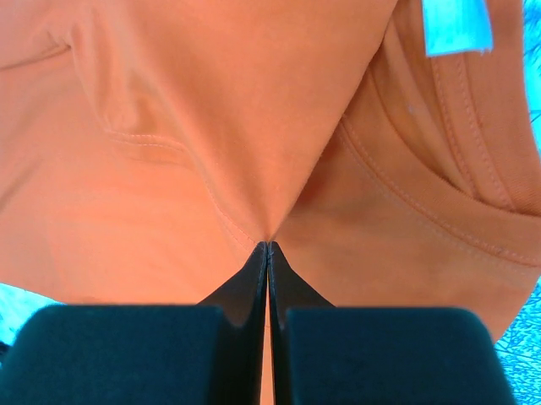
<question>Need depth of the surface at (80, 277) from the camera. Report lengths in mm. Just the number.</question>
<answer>329</answer>
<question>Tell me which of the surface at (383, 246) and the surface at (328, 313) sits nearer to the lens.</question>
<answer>surface at (328, 313)</answer>
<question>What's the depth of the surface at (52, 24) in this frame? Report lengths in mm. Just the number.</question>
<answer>211</answer>
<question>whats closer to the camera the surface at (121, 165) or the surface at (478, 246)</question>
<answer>surface at (478, 246)</answer>
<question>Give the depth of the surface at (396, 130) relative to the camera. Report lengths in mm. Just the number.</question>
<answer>147</answer>
